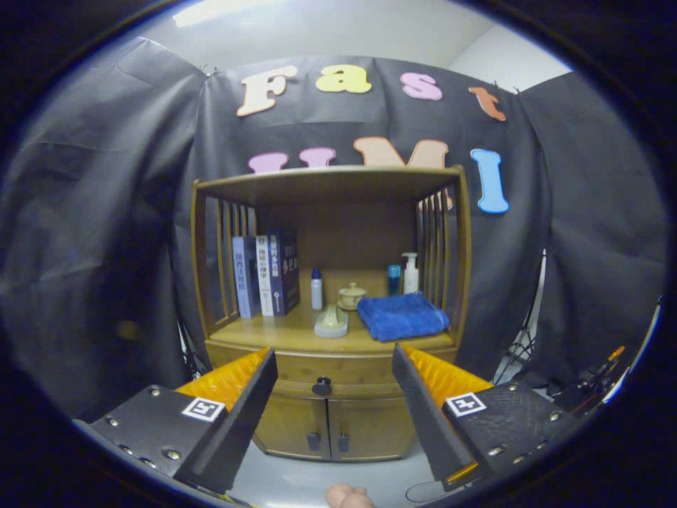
Operator: Please estimate how far point 304,333 lies from the lidded pot located at 352,295. Report lengths in millimeters. Tell me briefly. Write absent for anything that's not in the picture.
Robot: distance from point 304,333 to the lidded pot located at 352,295 is roughly 197 mm
Operator: From where this photo was taken, how far away is the dark round knob in millimeters? Tell me briefly. Write absent for anything that's not in the picture.
Robot: The depth of the dark round knob is 359 mm.
